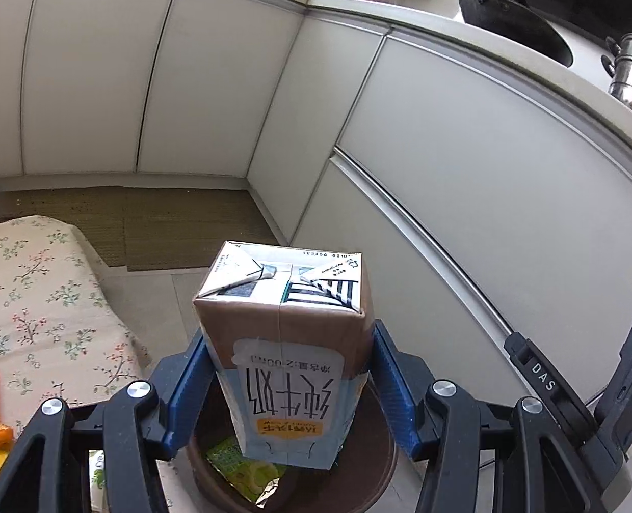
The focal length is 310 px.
farther object (the spot at x=386, y=290 | the spot at x=319, y=29): spot at x=319, y=29
Euclidean the spot at x=558, y=321–the spot at x=139, y=96 (cm): 107.5
viewer distance to the spot at x=135, y=115 (cm): 74.6
farther target (the spot at x=167, y=57, the spot at x=558, y=321): spot at x=167, y=57
the spot at x=139, y=96 depth from viewpoint (cm): 71.2
the spot at x=229, y=73 distance from viewpoint (cm): 80.3
true distance the spot at x=386, y=290 to the spot at x=229, y=73 (cm): 75.7
